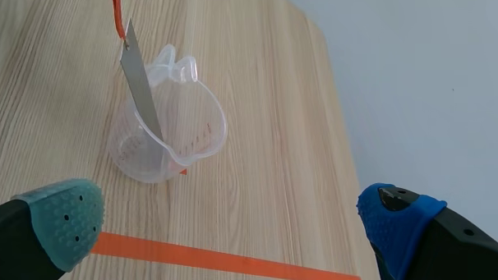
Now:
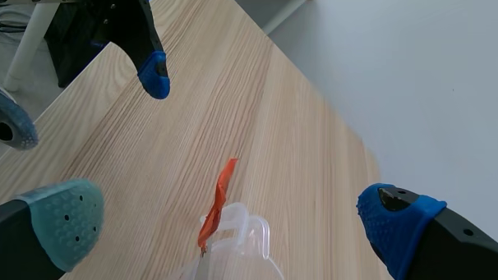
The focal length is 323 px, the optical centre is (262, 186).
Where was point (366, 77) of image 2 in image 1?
out of view
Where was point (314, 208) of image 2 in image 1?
[256, 72]
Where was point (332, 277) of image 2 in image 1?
[280, 127]
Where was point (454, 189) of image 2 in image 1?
[400, 50]
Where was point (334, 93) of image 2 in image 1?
out of view
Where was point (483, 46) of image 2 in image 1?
out of view
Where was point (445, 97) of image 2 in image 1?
out of view
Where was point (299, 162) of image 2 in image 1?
[237, 33]
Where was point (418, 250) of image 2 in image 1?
on the gripper
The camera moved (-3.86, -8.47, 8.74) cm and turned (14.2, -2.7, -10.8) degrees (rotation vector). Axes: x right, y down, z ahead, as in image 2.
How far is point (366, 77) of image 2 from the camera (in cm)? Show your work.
Match in image 1: out of view, so can't triangulate
Depth ~ 99.7 cm
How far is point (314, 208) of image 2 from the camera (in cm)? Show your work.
Match in image 1: (256, 72)
Lens distortion: small
With the camera's turn undone = (256, 72) rotated by (-14.2, 2.7, 10.8) degrees = (284, 158)
Shift in y = 158 - 208 = -50 px
Pixels from centre = 158 - 186 = -28 px
Depth = (focal length * move down - pixels from centre * move ahead) / shift = (323 * (-8.47) - (-28) * 8.74) / (-50) = (-2735.81 - (-244.72)) / (-50) = -2491.09 / (-50) = 49.8 cm
